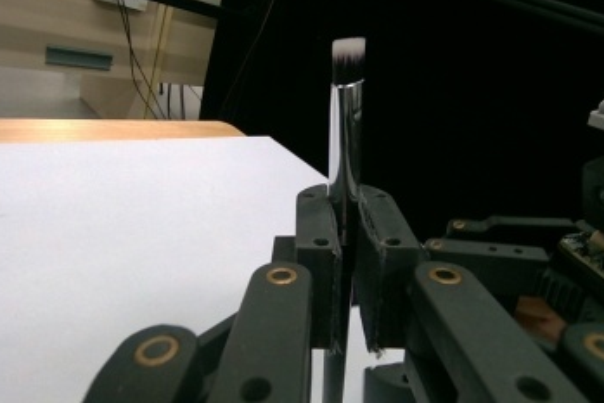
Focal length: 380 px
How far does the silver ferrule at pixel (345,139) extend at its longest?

That's around 3.9 cm.

